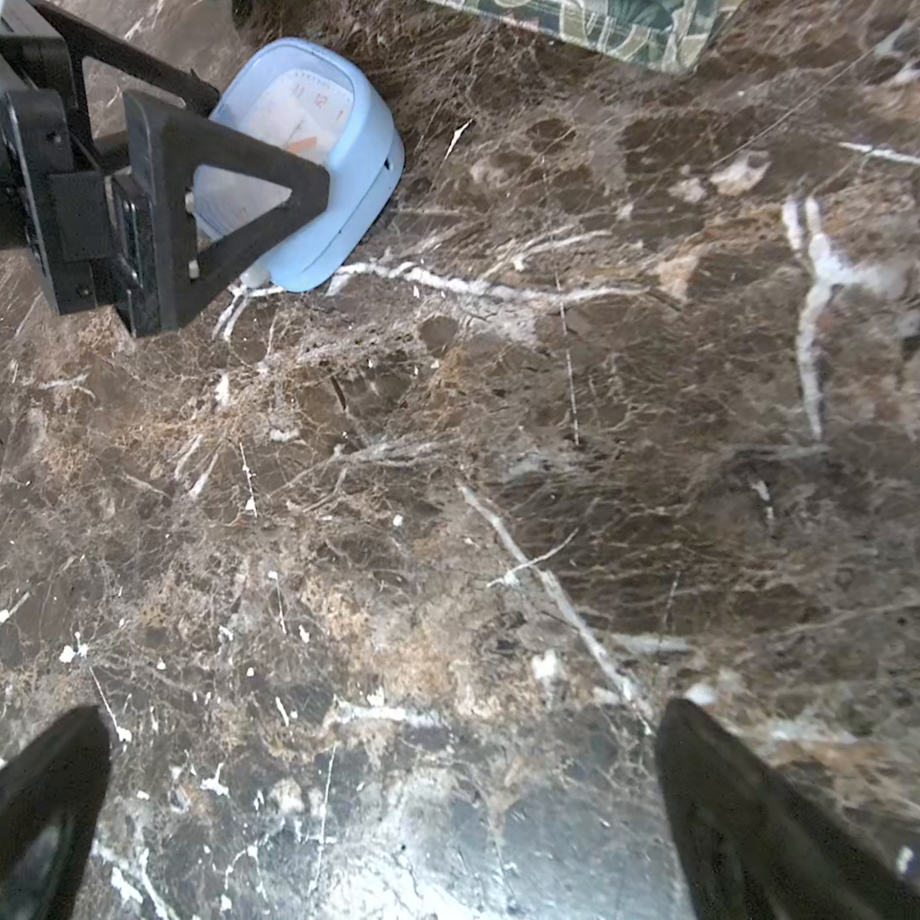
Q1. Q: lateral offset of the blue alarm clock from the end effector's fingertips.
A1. My estimate is 1.4 inches left.

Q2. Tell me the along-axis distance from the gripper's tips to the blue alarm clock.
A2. 8.6 inches.

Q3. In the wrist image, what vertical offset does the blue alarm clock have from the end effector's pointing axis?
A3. Offset is 3.7 inches up.

